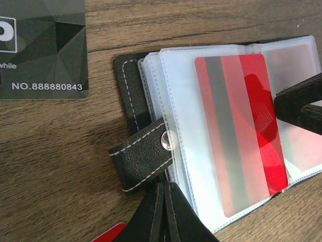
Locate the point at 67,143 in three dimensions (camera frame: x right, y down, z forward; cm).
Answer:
(-4.3, 1.0, 8.8)

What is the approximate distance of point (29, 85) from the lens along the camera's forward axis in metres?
0.083

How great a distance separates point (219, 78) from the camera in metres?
0.105

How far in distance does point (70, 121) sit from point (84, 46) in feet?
0.118

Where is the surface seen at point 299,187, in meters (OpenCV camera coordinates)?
(0.101, 0.048, 0.144)

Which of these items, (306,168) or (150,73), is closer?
(150,73)

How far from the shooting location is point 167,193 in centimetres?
7.9

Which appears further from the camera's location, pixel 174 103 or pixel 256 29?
pixel 256 29

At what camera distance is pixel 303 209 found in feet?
0.475

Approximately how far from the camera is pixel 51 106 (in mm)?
86

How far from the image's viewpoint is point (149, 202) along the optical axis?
2.81 inches

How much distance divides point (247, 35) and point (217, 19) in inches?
0.99

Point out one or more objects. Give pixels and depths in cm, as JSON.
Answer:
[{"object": "red card", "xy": [251, 126], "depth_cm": 11.3}, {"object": "open card holder", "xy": [128, 75], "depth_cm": 9.6}]

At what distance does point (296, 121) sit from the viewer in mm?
114

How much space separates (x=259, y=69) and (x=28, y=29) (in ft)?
0.399

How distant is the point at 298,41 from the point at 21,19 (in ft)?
0.549

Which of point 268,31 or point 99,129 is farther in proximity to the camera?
point 268,31

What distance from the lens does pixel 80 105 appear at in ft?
0.299
